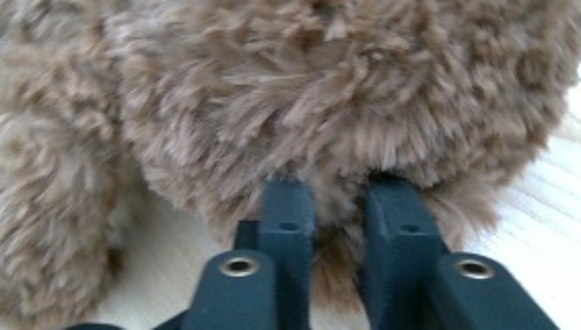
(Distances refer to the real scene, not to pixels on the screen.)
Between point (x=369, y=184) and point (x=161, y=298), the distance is 10.1 centimetres.
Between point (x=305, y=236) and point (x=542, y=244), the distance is 12.4 centimetres.
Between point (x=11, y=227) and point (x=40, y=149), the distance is 2.6 centimetres.
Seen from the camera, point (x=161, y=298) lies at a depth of 16.2 centimetres.
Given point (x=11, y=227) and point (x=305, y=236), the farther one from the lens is point (x=11, y=227).
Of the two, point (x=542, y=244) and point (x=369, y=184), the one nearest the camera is point (x=369, y=184).
